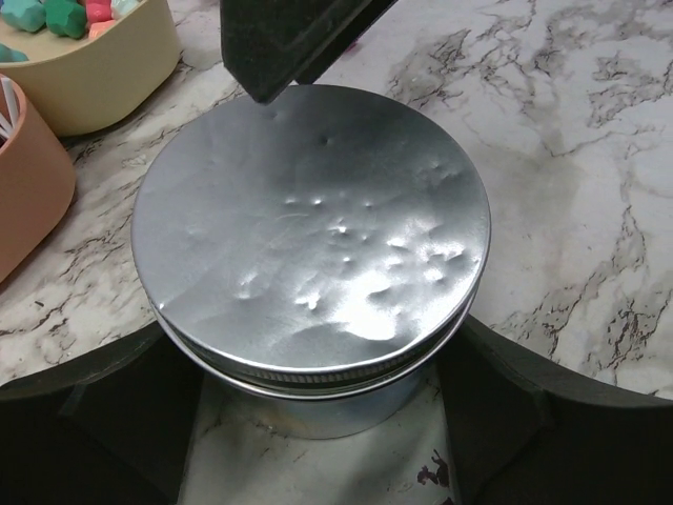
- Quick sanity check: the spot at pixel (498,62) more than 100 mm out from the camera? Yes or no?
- Yes.
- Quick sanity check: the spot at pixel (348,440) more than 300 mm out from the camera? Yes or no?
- No.
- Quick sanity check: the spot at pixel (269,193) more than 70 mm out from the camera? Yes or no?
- Yes.
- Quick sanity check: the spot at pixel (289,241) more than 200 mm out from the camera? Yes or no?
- No.
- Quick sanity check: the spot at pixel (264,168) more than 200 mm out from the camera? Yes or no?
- No.
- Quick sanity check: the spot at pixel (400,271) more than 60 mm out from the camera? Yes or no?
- Yes.
